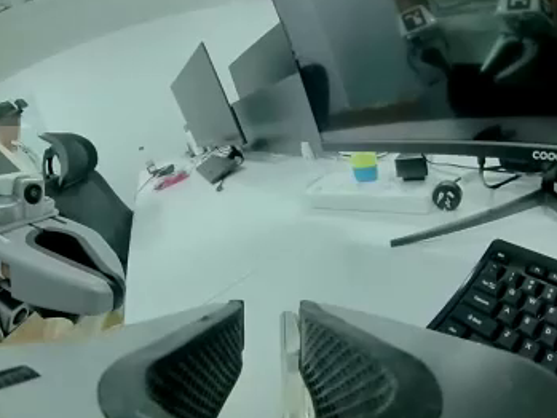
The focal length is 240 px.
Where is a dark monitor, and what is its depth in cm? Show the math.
Position in the image: (211, 122)
Edge pixels: (186, 64), (221, 144)
Size in pixels = sqrt((221 - 186)**2 + (144 - 64)**2) = 87 px
True size ~ 35.8 cm
Depth = focal length * true size / size in pixels = 240 * 35.8 / 87 = 98.8 cm
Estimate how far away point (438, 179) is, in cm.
32.8
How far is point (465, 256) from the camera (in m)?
0.218
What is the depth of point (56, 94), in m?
2.172
